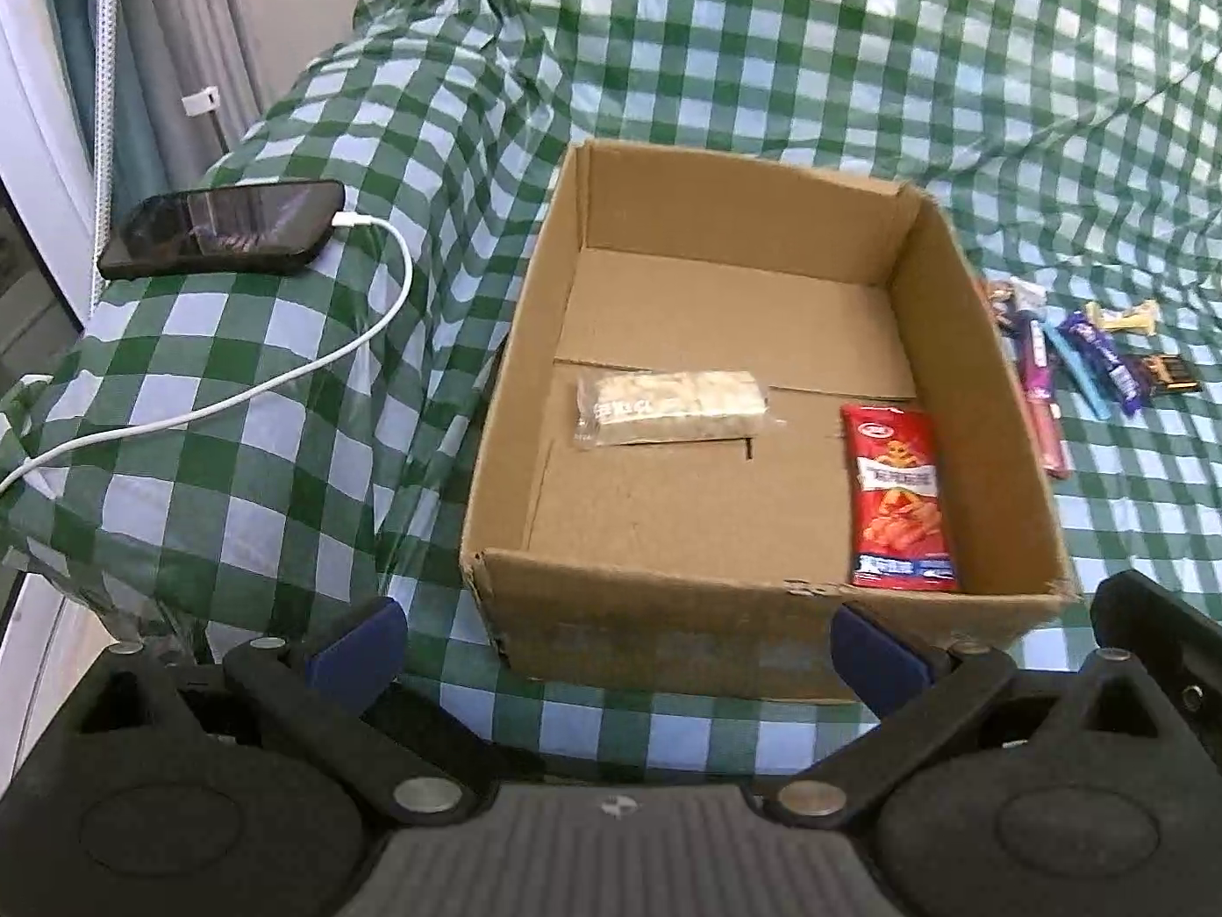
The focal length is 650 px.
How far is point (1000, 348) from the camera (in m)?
0.328
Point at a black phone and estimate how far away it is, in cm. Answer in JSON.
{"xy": [221, 227], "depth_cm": 30.6}
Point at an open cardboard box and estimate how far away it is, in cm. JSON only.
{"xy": [739, 625], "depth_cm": 26.2}
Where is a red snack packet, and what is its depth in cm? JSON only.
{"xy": [897, 495], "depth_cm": 36.9}
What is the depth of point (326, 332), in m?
0.318
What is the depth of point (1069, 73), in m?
0.516
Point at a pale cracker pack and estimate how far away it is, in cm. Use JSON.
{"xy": [674, 407], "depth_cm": 38.6}
